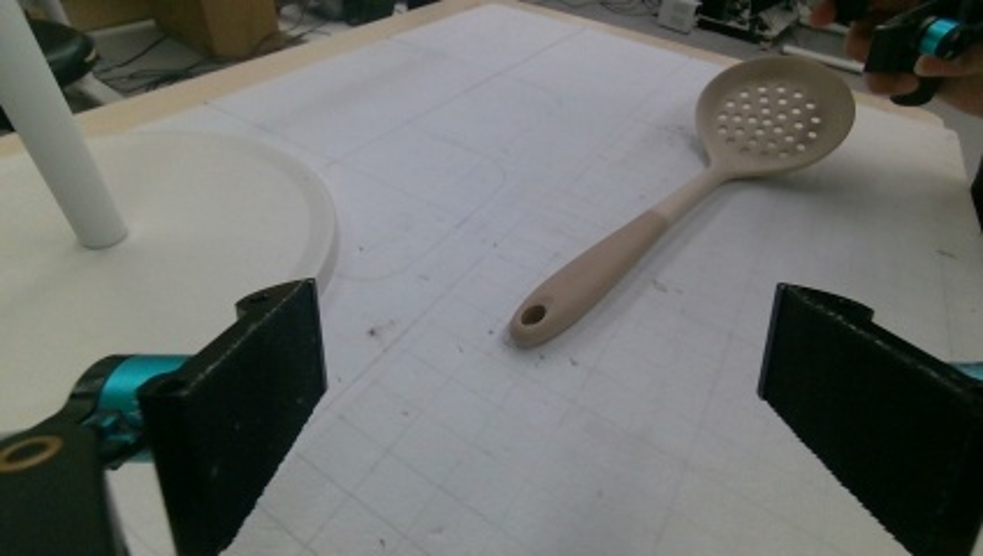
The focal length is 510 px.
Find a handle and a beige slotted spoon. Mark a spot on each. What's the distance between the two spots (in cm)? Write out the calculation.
Handle: at (583, 283), depth ≈ 23.6 cm
Beige slotted spoon: at (775, 110), depth ≈ 35.8 cm
Offset in the image plane ≈ 20.2 cm
Depth offset = 35.8 - 23.6 = 12.2 cm
Total distance = √(offset in the image plane² + depth offset²) = √(20.2² + 12.2²) = 23.6 cm
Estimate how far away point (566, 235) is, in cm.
28.9
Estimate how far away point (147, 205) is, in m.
0.257
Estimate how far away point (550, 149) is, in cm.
36.2
